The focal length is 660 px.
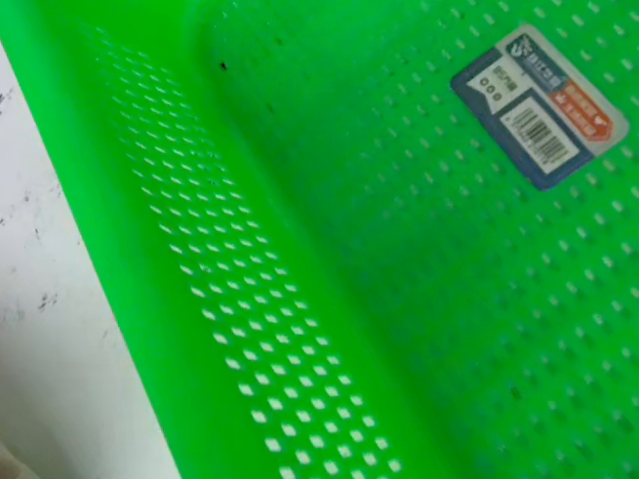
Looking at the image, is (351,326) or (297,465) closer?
(297,465)

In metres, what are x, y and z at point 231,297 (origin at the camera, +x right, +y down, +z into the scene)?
(-0.026, 0.015, 0.190)

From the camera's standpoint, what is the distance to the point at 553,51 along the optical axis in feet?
0.804

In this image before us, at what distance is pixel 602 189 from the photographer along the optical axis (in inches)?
8.98

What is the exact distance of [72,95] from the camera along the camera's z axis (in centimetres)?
20.0

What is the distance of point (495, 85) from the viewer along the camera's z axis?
24.8 cm

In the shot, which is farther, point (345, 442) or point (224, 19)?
point (224, 19)

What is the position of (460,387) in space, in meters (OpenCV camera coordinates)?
(0.045, 0.045, 0.225)

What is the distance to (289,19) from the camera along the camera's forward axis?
0.291 m

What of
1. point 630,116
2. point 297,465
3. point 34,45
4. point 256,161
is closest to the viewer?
point 297,465

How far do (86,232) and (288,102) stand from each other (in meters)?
0.126

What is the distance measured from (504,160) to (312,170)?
0.236 ft

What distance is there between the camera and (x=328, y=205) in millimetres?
259

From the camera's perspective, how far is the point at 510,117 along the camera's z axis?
0.243m

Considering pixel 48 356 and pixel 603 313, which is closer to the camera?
pixel 603 313

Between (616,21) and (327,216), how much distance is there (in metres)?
0.119

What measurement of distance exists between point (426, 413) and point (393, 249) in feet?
0.180

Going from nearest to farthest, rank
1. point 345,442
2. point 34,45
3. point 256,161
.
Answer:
1. point 345,442
2. point 34,45
3. point 256,161

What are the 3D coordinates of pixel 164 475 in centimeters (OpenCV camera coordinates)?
(-6.2, 8.6, 25.5)

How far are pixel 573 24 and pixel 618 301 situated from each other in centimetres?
9.5

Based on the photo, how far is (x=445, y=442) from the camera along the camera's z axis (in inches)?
8.73

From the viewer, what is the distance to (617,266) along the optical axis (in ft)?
0.723
